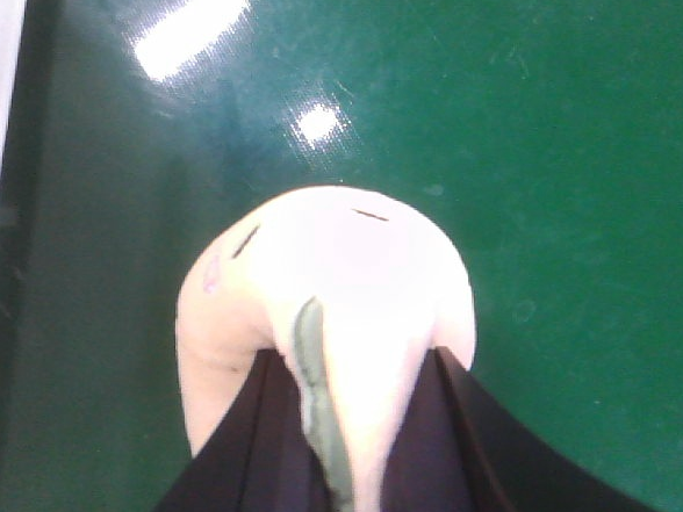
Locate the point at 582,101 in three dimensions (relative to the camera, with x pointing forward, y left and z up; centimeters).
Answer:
(17.6, -7.5, 4.8)

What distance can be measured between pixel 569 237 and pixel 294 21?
11.1 cm

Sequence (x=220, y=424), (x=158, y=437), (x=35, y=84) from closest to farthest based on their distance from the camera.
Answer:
(x=220, y=424) < (x=158, y=437) < (x=35, y=84)

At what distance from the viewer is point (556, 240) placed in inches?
6.78

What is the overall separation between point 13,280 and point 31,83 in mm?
66

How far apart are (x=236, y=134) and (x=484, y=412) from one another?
12.3cm

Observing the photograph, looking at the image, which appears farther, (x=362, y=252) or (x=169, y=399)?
(x=169, y=399)

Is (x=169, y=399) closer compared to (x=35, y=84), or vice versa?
(x=169, y=399)

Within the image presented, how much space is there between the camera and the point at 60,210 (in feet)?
0.579

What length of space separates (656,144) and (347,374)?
0.134 meters

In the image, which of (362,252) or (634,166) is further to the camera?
(634,166)

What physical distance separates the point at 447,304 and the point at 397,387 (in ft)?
0.086

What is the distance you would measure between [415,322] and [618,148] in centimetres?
10.8

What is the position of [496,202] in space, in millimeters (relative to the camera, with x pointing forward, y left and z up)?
(174, -47, 16)

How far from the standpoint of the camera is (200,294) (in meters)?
0.135

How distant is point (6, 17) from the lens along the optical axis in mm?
180

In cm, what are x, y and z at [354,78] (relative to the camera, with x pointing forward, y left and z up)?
(18.1, -0.4, 5.7)

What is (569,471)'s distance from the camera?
2.94 inches

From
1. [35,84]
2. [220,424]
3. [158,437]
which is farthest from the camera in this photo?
[35,84]

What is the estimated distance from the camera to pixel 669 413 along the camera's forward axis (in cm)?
16.8

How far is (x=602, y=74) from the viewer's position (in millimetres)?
177

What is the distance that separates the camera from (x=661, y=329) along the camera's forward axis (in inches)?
6.66

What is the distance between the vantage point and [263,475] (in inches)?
3.28
